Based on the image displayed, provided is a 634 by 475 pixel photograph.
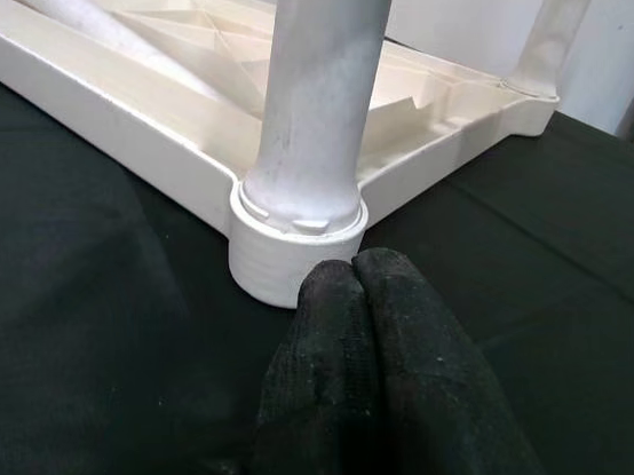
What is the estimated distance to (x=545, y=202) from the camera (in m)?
0.320

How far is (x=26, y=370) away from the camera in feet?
0.487

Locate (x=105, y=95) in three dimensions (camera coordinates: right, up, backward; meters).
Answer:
(-0.101, 0.068, -0.222)

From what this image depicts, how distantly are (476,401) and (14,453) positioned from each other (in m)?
0.128

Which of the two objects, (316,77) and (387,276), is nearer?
(387,276)

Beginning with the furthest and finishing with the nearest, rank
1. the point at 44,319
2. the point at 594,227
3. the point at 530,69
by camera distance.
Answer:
the point at 530,69 > the point at 594,227 > the point at 44,319

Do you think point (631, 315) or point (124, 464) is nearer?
point (124, 464)

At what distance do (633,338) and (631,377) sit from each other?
1.15 inches

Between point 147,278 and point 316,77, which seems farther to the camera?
point 147,278

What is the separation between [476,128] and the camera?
310 millimetres

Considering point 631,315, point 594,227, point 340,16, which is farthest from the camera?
point 594,227

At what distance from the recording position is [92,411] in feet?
0.462

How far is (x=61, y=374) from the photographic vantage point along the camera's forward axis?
0.490ft

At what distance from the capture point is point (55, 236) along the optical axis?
0.650ft

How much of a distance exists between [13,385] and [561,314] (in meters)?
0.220

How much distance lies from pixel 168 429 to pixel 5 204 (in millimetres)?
139

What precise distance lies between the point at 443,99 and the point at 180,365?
0.308 m

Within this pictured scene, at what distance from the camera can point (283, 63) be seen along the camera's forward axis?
13.7 cm

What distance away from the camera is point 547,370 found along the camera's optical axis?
0.187 metres

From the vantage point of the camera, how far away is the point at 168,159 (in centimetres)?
20.5

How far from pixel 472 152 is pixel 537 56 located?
137mm

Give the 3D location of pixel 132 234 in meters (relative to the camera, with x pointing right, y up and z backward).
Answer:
(-0.081, 0.002, -0.206)

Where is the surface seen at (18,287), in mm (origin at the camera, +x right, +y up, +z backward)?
(-110, -18, -174)
